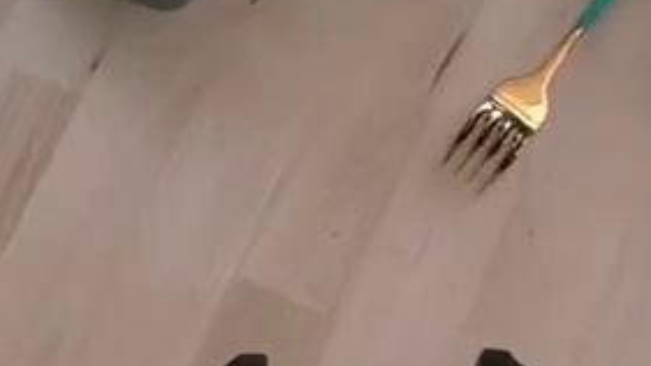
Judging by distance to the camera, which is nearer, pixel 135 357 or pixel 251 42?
pixel 135 357

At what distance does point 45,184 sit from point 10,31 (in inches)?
2.87

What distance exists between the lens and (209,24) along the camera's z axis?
339 mm

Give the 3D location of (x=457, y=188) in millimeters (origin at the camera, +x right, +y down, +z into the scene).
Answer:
(55, 3, 321)

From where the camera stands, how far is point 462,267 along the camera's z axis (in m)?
0.31

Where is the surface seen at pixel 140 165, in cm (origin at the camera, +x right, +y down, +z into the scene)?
(-8.0, -0.7, 32.3)

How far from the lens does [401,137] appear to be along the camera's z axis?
0.33m

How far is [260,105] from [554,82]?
0.418ft

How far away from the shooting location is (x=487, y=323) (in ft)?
1.01

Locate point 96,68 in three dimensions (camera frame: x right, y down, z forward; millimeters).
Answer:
(-101, -50, 334)

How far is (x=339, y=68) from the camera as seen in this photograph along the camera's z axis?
1.097ft

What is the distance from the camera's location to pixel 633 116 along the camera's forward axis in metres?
0.33

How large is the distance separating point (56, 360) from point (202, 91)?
0.428ft

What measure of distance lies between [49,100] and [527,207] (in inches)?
8.31

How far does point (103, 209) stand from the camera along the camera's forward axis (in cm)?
31.8

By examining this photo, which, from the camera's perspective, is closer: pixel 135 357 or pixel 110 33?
pixel 135 357

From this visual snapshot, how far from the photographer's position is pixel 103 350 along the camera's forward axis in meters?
0.30

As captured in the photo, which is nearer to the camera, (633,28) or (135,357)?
(135,357)

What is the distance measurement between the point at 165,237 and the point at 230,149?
0.05 metres

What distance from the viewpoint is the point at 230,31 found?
1.110 ft

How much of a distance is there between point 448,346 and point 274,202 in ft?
0.31
